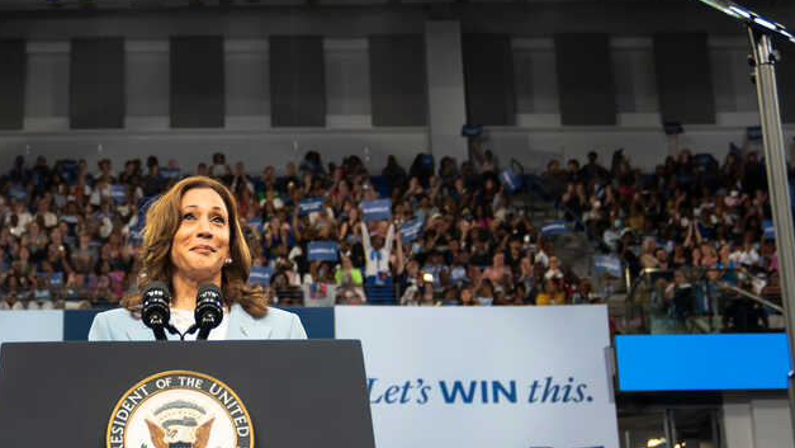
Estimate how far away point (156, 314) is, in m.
3.734
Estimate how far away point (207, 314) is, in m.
3.662
